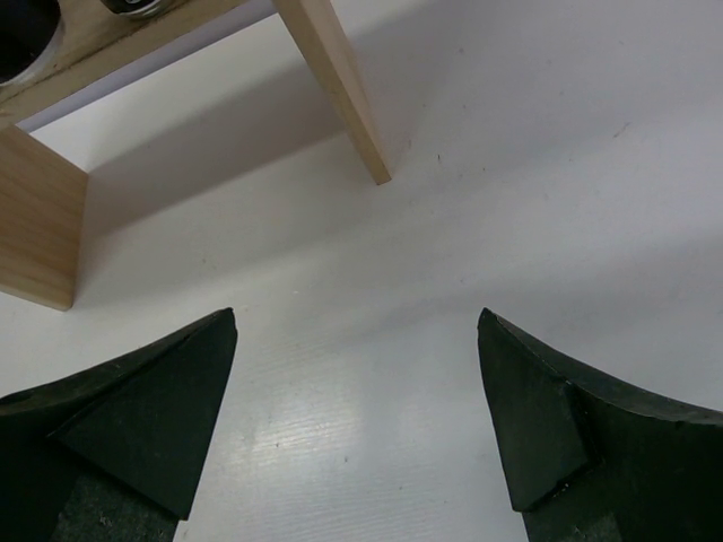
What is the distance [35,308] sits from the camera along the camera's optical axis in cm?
51.0

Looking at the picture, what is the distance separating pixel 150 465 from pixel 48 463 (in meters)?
0.032

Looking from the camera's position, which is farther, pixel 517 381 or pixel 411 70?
pixel 411 70

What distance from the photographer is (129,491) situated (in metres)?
0.087

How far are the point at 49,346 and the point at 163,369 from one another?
1.608ft

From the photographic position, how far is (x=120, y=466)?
8.4 centimetres

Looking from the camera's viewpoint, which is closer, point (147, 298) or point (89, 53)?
point (89, 53)

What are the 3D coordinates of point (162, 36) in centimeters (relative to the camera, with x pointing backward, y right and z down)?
(-25.2, -12.0, -13.3)

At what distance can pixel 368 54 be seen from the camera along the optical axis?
0.489 meters

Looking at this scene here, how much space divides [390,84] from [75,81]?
290 millimetres

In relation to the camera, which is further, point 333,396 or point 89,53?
point 333,396

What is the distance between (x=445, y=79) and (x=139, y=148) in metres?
0.392

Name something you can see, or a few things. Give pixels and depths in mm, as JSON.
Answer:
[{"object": "shelf leg", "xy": [338, 90], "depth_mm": 316}]

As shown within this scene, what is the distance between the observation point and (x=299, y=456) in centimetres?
34.2

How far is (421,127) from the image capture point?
42.6 cm

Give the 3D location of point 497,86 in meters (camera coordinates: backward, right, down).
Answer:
(-0.415, 0.119, -0.171)

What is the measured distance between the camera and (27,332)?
49.8 centimetres

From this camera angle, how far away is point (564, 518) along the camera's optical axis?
0.082 m
